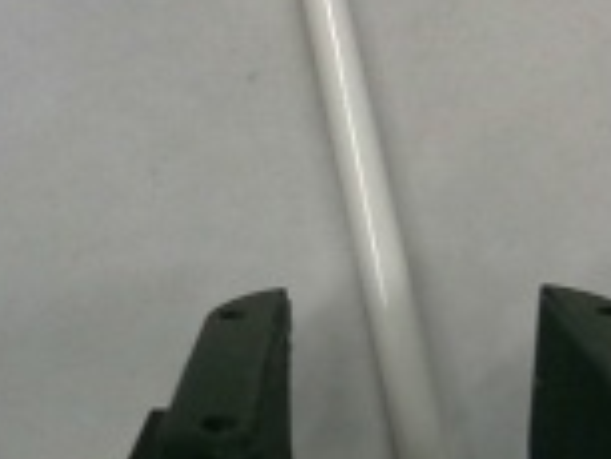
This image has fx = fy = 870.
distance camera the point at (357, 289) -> Depth: 12.4 centimetres.
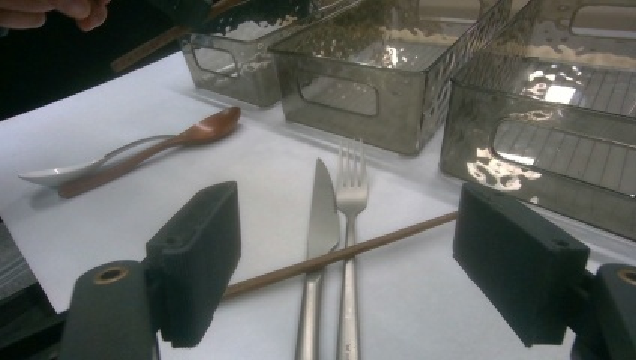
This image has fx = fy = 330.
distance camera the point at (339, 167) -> Depth: 27.8 centimetres.
